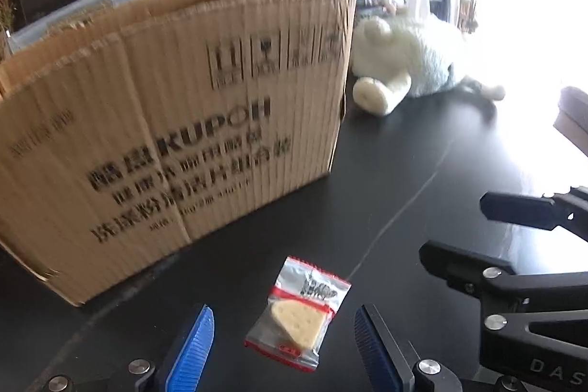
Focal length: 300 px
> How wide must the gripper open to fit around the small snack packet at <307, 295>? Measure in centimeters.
3.8
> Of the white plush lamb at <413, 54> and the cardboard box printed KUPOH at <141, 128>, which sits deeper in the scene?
white plush lamb
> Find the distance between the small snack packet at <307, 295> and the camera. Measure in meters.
0.175
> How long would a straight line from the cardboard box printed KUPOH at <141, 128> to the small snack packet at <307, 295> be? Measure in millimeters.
129
